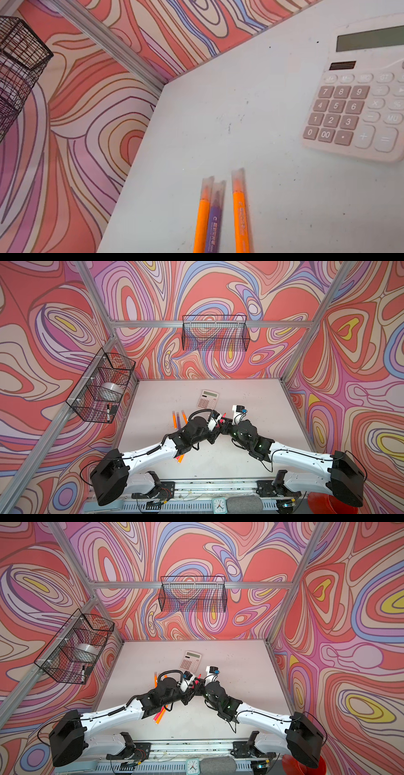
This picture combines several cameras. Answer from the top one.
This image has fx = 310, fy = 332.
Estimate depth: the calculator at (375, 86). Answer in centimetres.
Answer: ~32.0 cm
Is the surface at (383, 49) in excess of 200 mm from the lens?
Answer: yep
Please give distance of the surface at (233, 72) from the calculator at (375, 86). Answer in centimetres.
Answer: ~31.5 cm
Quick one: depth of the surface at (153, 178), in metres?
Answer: ~0.612 m
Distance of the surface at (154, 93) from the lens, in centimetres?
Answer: ~87.0 cm
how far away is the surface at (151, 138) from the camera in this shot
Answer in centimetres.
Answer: ~73.2 cm
